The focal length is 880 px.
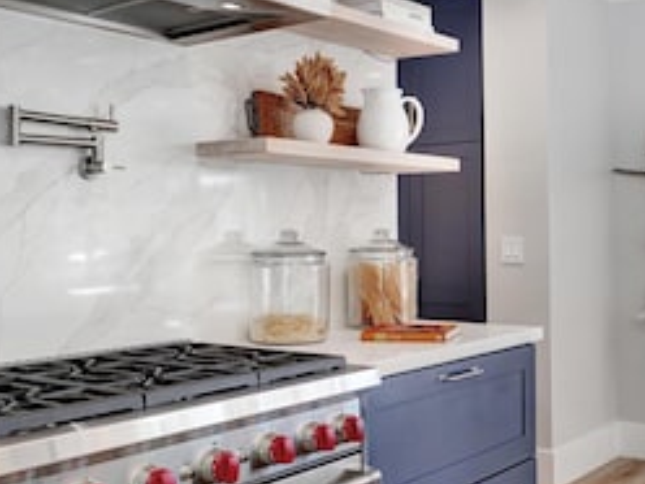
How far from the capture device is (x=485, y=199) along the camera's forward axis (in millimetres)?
4333

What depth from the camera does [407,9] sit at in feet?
9.25

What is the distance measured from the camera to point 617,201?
183 inches

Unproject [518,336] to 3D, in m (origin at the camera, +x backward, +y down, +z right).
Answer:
(-2.82, 0.31, 0.64)

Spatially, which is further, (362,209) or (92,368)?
(362,209)

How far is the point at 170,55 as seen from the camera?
2.57 meters

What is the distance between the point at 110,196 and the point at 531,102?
7.77 ft

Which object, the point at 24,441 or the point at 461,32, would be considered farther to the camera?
the point at 461,32

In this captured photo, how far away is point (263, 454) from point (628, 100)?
11.3ft

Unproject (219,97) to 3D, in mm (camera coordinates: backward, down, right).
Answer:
(-2687, -422, -283)

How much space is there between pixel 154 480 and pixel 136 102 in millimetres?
1123

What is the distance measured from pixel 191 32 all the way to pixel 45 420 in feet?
4.04

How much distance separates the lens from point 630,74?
4.64 metres

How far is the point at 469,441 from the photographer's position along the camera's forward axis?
2.63 metres

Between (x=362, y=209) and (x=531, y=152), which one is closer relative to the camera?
(x=362, y=209)

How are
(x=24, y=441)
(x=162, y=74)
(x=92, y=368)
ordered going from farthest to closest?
(x=162, y=74) → (x=92, y=368) → (x=24, y=441)

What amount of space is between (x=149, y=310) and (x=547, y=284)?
2.19 meters

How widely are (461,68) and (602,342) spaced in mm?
1623

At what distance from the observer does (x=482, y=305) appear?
4.37 metres

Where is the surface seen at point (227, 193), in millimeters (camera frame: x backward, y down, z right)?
(-2709, -143, -262)

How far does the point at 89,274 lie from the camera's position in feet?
7.84

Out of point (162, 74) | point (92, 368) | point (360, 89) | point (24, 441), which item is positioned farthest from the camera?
point (360, 89)

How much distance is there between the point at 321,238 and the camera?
298 centimetres
